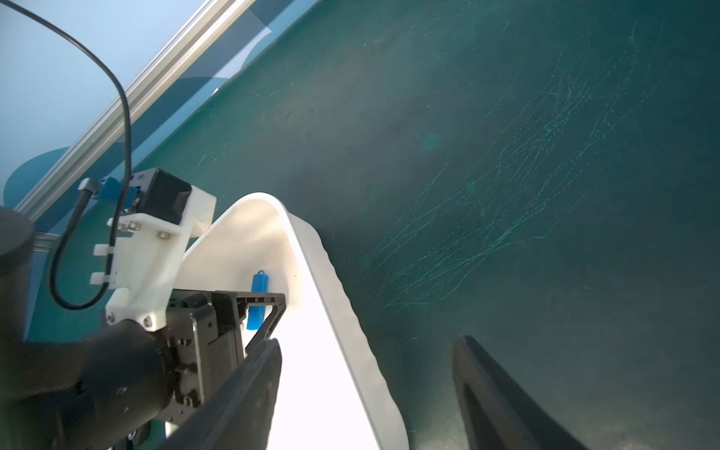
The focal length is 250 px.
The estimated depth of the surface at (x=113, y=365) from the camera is 5 in.
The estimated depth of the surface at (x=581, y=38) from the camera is 8 in.
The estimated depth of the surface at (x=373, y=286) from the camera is 9 in.
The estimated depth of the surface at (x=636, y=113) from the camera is 7 in.
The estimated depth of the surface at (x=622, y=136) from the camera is 7 in.
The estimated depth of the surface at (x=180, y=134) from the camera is 19 in.
